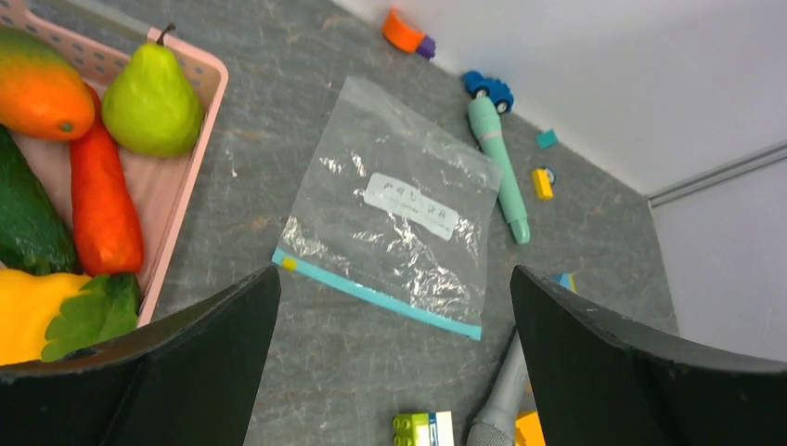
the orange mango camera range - 26.9 cm.
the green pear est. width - 7.1 cm.
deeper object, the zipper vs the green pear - The zipper.
